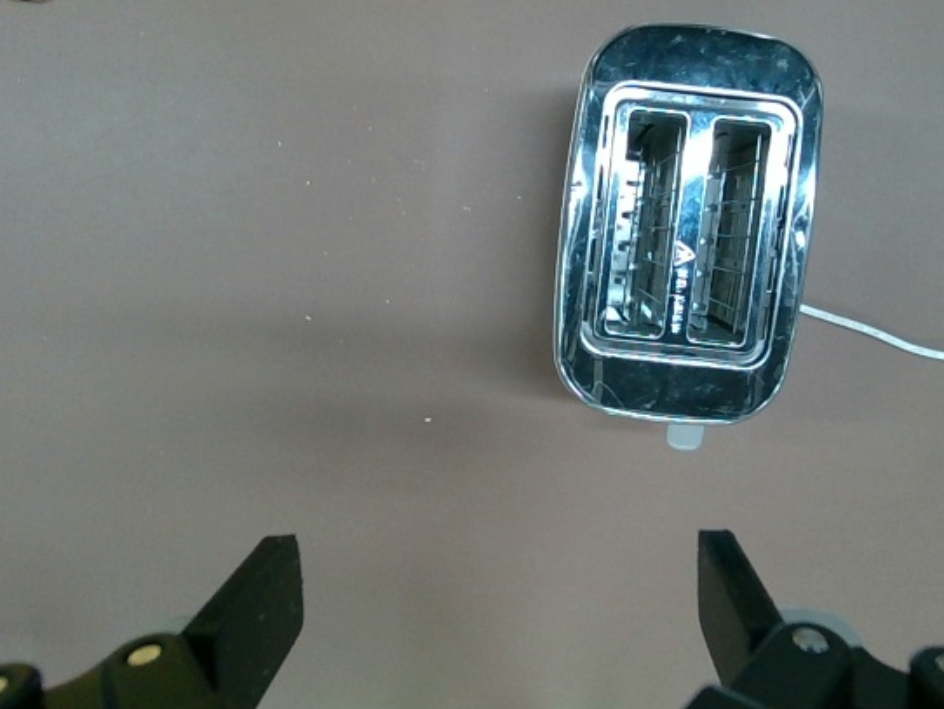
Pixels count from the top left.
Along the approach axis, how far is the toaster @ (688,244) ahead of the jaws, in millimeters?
Approximately 265mm
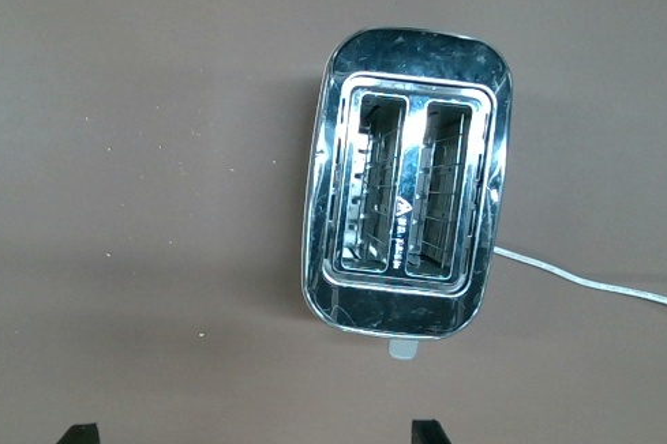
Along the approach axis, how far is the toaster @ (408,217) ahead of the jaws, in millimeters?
Approximately 266mm
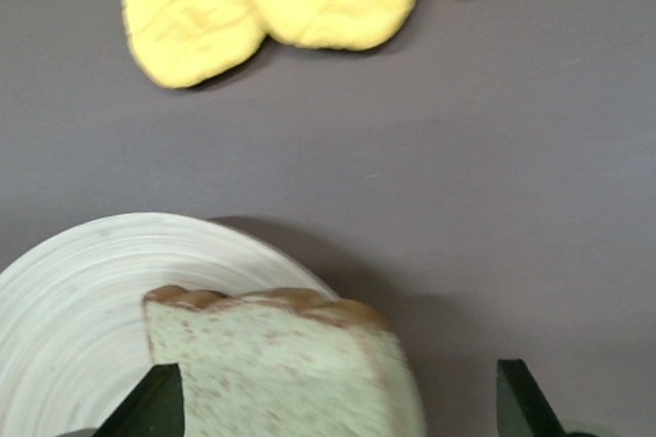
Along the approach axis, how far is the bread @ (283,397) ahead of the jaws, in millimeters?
Approximately 68mm
